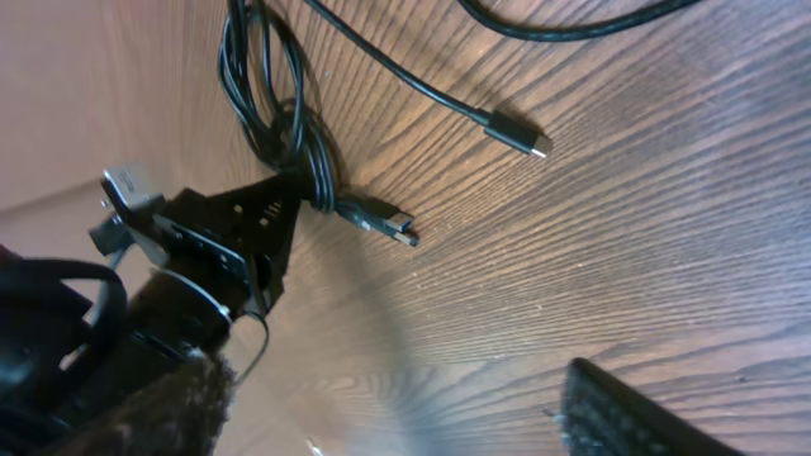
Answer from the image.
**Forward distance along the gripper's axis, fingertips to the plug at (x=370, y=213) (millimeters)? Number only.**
198

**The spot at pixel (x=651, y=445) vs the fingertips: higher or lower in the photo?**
lower

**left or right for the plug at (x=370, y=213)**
left

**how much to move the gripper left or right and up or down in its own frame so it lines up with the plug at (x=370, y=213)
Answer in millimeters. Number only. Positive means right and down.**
(-24, 43)

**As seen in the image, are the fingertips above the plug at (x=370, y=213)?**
no

